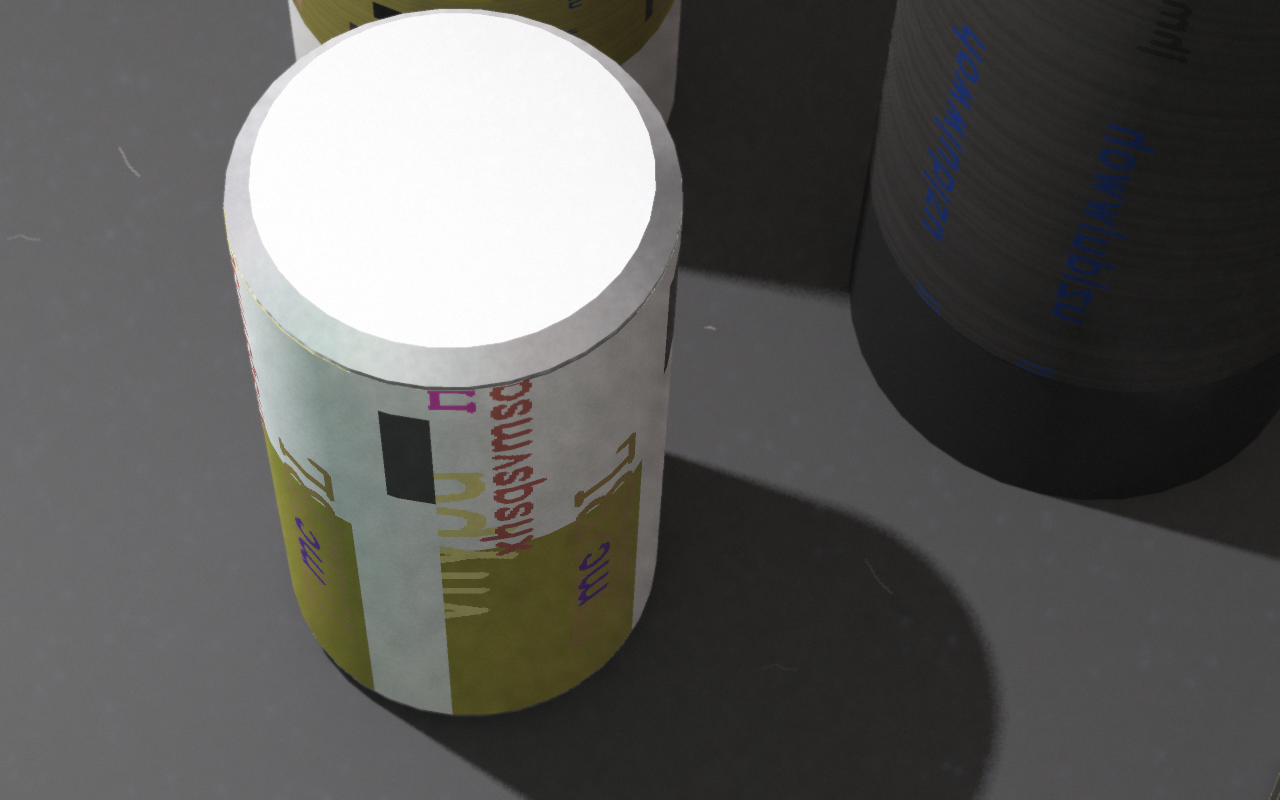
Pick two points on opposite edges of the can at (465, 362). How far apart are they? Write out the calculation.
Actual span ≈ 6.3 cm
Edge pixels: (251, 362), (670, 362)
Span in pixels = 670 - 251 = 419 px
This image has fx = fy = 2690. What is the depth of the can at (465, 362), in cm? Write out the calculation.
Depth = focal length × actual span / span in pixels = 2690 × 6.3 / 419 = 40.4 cm
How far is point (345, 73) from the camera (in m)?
0.392
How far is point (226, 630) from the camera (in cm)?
48.1
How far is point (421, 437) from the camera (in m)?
0.384
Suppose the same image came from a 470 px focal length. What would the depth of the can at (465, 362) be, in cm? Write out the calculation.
Depth = focal length × actual span / span in pixels = 470 × 6.3 / 419 = 7.1 cm
